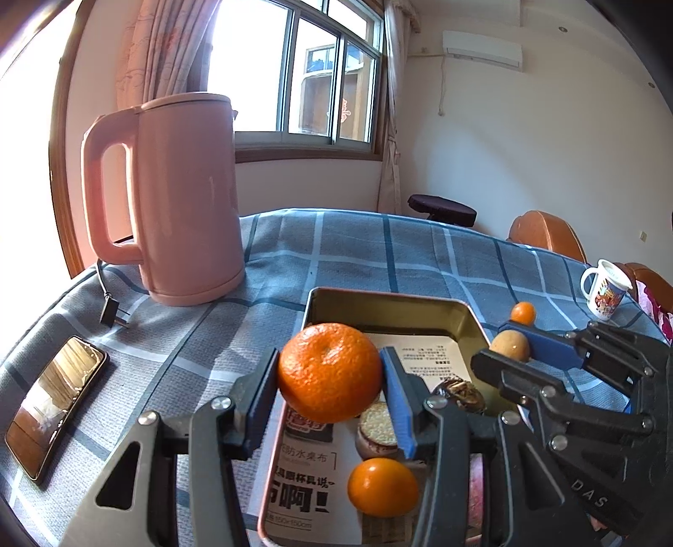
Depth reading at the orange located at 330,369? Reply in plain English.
The distance between the lens and the orange located at 330,369 is 9.7 centimeters.
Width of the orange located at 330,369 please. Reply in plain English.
A grasp on the orange located at 330,369 requires a jaw opening of about 4.3 centimeters.
